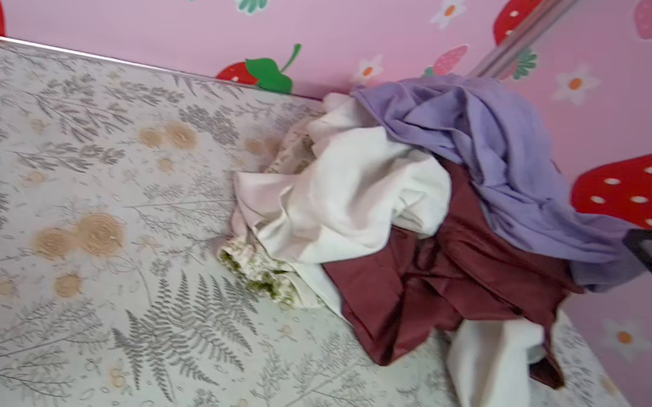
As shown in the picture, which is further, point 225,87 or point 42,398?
point 225,87

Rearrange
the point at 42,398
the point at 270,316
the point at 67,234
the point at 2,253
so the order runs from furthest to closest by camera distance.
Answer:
1. the point at 270,316
2. the point at 67,234
3. the point at 2,253
4. the point at 42,398

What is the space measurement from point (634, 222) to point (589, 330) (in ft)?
0.580

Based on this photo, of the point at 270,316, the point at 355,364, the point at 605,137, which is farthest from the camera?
the point at 605,137

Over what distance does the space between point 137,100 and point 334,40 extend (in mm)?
340

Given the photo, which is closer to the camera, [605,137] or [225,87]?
[225,87]

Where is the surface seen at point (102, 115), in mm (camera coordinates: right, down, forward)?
(-247, -92, 391)

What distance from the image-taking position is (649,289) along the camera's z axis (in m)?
0.737

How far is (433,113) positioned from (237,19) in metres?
0.271

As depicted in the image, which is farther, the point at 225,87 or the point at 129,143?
the point at 225,87

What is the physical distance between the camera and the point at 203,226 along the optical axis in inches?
15.52

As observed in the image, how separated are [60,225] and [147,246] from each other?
0.079m

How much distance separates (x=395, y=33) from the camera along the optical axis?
71.9cm

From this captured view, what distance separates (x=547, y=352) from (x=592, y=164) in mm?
368

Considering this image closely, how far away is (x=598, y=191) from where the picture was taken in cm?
77.6

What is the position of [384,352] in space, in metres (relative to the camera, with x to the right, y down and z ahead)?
(0.055, 0.147, 0.440)

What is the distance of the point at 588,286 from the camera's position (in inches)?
20.68

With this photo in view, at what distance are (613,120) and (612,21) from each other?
146 mm

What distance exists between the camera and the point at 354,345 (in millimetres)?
431

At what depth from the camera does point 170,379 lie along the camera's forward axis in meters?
0.292

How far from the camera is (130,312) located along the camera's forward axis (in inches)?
11.69

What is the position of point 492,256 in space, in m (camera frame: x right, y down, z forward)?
(0.173, 0.057, 0.499)

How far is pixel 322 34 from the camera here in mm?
633
